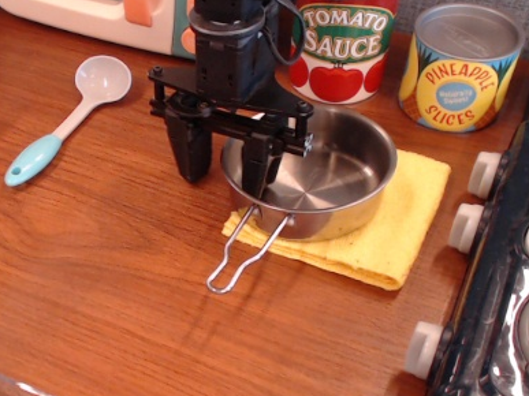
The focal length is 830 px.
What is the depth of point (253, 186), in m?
0.481
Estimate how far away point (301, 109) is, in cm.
44.6
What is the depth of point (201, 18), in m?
0.432
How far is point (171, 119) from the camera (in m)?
0.483
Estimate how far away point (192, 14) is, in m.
0.437
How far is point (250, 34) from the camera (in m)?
0.426
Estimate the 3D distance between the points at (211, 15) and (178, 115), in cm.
6.9
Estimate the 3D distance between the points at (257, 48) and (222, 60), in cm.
2.3
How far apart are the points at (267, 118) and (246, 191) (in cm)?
4.8
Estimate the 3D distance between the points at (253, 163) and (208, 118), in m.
0.038
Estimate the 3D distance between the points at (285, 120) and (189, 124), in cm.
5.5
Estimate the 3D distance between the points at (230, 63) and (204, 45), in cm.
1.7
